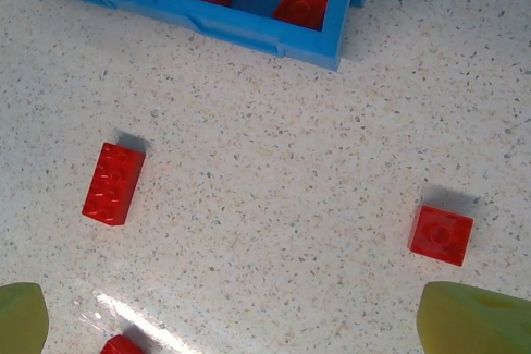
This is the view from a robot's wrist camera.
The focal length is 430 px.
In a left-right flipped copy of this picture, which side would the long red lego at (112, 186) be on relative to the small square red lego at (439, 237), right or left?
right
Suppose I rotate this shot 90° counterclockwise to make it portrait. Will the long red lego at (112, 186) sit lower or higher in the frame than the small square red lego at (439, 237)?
lower
